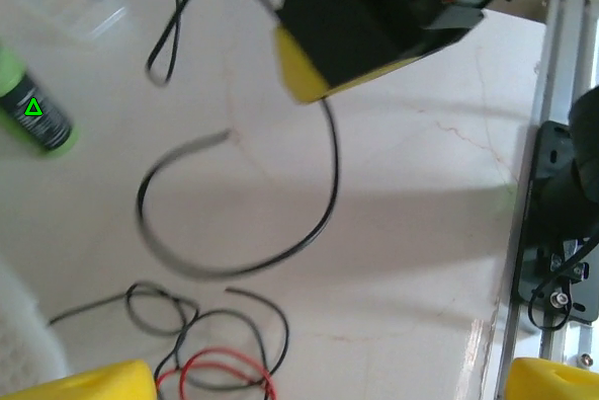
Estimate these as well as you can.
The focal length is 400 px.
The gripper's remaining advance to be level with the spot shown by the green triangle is 275 mm.
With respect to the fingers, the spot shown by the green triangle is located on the left.
